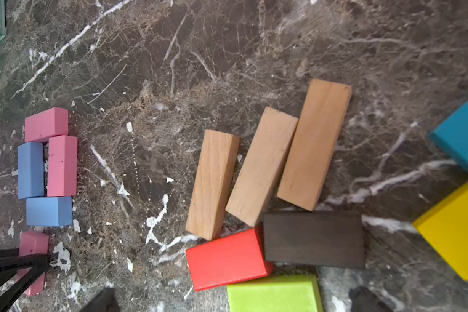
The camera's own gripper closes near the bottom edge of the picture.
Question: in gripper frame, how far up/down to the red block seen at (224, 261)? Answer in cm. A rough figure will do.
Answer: It's 6 centimeters down in the gripper's frame.

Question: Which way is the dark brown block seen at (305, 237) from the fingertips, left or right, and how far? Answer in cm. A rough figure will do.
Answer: Best guess: 4 centimeters right.

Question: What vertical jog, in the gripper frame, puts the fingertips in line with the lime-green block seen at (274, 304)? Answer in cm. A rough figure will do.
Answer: It's 7 centimeters down.

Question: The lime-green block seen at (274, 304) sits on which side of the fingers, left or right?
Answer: Right, that's it.

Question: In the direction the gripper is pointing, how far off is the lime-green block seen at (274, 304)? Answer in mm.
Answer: 46 millimeters or so.

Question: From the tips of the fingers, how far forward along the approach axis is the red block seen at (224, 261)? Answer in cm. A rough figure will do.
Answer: 7 centimeters or so.

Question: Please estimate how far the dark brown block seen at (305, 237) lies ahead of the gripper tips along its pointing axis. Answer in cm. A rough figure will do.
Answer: That'd be 6 centimeters.

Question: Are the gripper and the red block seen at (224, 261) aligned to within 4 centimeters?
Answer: Nope

